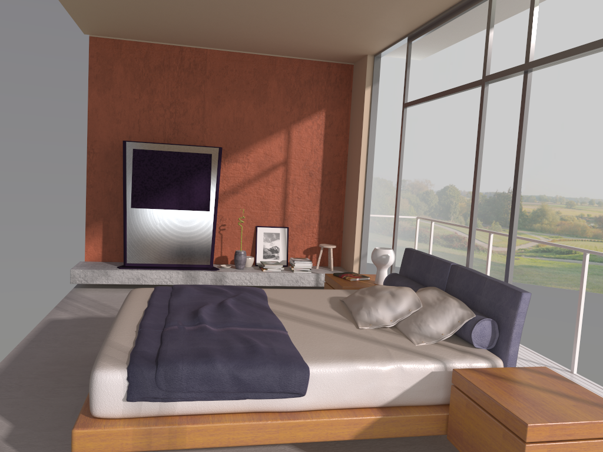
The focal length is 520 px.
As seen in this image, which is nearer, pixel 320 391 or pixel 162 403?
pixel 162 403

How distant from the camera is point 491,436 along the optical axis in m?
2.39

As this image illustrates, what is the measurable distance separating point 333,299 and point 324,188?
3.45 metres

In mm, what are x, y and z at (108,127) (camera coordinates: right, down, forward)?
(-2485, -1271, 6729)

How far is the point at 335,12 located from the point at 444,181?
1888 cm

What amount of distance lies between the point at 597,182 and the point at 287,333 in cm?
2088

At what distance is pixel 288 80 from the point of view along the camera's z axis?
7.15 meters

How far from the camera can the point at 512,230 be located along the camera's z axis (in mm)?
3853

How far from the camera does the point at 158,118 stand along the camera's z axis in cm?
685

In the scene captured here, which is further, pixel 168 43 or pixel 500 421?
pixel 168 43

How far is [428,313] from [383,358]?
0.62 meters

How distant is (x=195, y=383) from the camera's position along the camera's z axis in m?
2.53

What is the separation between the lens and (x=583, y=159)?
20530mm

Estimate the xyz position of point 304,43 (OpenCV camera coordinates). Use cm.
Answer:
(4, -223, 637)

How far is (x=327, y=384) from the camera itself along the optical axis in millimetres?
2714

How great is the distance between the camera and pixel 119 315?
3389mm

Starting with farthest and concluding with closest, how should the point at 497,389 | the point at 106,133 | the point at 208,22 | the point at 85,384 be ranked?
the point at 106,133, the point at 208,22, the point at 85,384, the point at 497,389

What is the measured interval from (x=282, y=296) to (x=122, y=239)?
3554 mm

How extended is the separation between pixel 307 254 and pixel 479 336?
4485mm

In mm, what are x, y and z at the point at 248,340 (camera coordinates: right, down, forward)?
(-290, 631, 2876)

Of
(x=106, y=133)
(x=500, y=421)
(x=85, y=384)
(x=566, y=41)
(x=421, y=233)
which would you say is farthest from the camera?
(x=421, y=233)

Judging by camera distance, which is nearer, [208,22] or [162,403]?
[162,403]

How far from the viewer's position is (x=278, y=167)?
23.8ft
